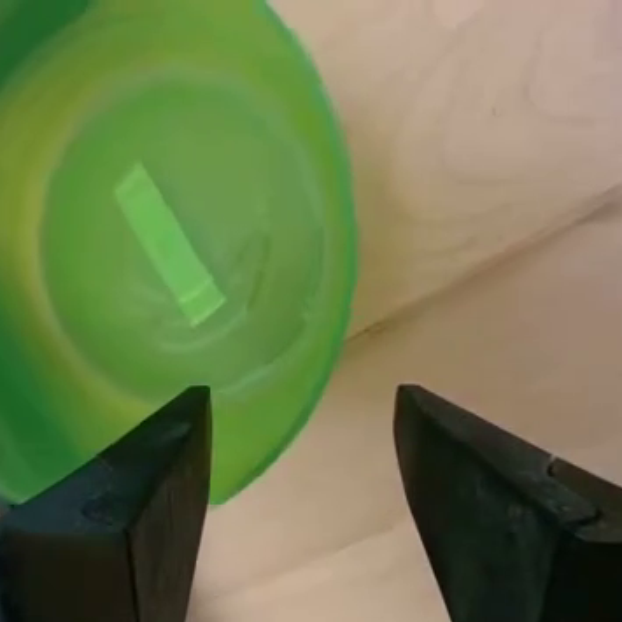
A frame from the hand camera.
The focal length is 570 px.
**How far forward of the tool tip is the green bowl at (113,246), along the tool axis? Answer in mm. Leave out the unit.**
57

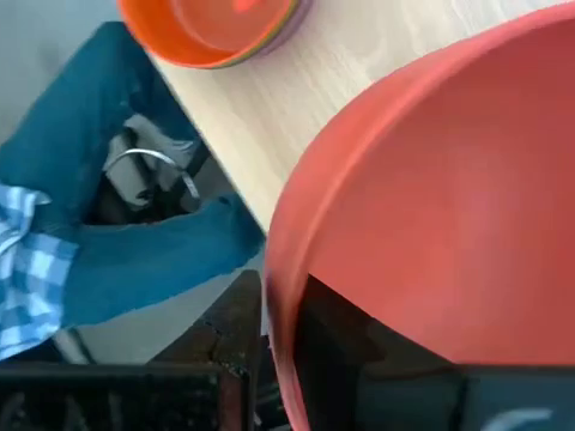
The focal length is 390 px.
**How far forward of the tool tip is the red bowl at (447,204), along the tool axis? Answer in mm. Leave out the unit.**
40

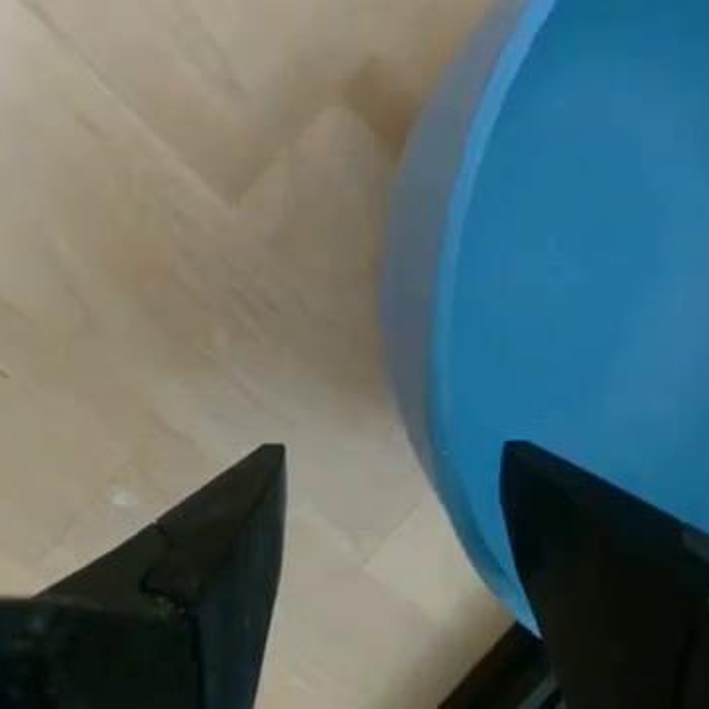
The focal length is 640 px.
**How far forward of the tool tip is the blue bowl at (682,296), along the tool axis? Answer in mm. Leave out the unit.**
62

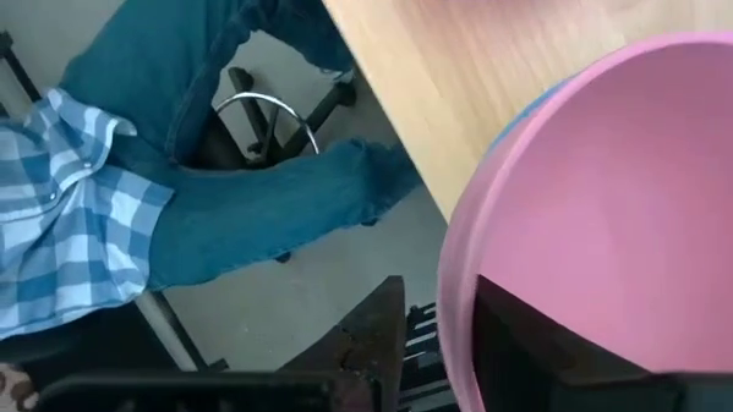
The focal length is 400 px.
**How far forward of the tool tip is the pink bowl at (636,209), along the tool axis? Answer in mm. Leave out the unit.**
39

